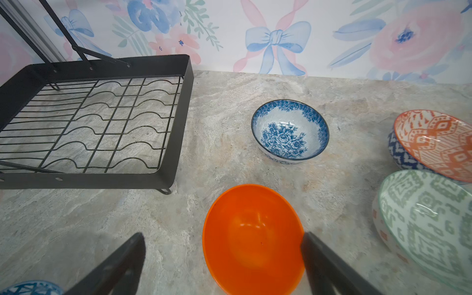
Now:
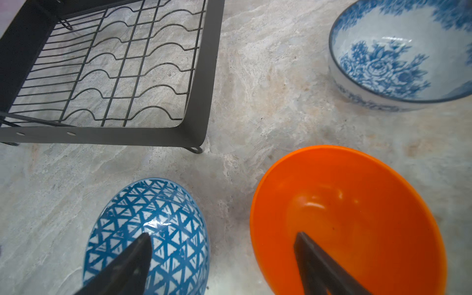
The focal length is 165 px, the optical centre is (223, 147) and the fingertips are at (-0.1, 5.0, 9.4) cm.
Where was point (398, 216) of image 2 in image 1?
[288, 225]
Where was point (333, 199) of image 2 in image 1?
[257, 220]
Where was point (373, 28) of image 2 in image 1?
[278, 116]
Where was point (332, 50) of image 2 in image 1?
[253, 128]
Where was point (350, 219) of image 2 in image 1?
[266, 232]
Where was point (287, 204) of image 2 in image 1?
[228, 225]
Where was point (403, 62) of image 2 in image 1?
[295, 136]
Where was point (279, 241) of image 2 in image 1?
[223, 253]
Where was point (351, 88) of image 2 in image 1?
[264, 150]
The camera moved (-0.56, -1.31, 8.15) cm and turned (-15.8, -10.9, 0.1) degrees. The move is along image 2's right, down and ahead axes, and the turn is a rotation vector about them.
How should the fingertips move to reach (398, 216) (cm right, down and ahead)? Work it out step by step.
In image 1: (288, 225)
Lens distortion: small
Without the rotation = (288, 225) rotated by (15.8, 10.9, -0.1) degrees = (320, 179)
Parallax in x = 320 - 398 = -78 px
Pixels from centre = 320 - 223 = 97 px
Depth = (focal length · move right - pixels from centre · move ahead) / parallax = (165 · (-0.56) - 97 · 8.15) / (-78) = (-92.4 - 790.55) / (-78) = -882.95 / (-78) = 11.3 cm
Right of the camera ≈ 12.1 cm
Down from the camera ≈ 4.4 cm
From the fingertips = (right, down, depth) - fingertips = (12.1, 4.4, 11.3) - (-0.1, 5.0, 9.4) = (12.2, -0.6, 1.9) cm
Is that point where the fingertips would close? no
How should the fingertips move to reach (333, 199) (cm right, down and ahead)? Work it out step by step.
In image 1: (257, 220)
Lens distortion: small
Without the rotation = (257, 220) rotated by (15.8, 10.9, -0.1) degrees = (288, 173)
Parallax in x = 288 - 333 = -45 px
Pixels from centre = 288 - 223 = 65 px
Depth = (focal length · move right - pixels from centre · move ahead) / parallax = (165 · (-0.56) - 65 · 8.15) / (-45) = (-92.4 - 529.75) / (-45) = -622.15 / (-45) = 13.8 cm
Right of the camera ≈ 9.2 cm
Down from the camera ≈ 4.1 cm
From the fingertips = (right, down, depth) - fingertips = (9.2, 4.1, 13.8) - (-0.1, 5.0, 9.4) = (9.3, -0.9, 4.4) cm
Is that point where the fingertips would close? no
